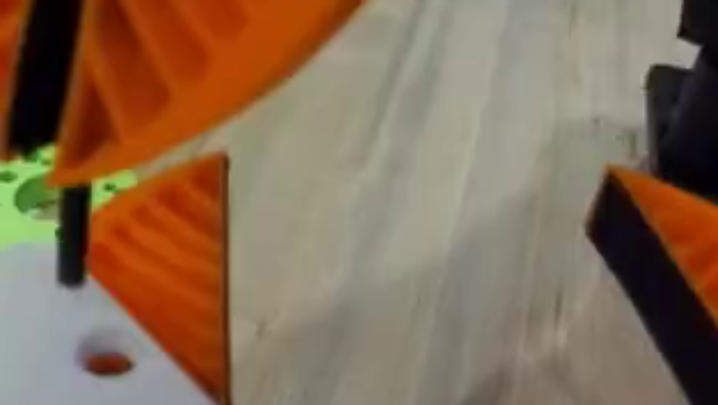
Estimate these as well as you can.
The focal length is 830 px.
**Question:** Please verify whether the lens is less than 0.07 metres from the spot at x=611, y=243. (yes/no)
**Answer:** no

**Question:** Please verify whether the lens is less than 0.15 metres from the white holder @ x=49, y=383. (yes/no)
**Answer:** yes

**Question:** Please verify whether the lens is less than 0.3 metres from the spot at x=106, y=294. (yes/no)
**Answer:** yes

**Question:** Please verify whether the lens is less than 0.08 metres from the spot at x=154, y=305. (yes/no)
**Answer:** no

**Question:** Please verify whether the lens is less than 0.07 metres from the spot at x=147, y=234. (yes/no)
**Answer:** no

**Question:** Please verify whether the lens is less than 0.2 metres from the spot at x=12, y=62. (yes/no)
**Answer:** yes

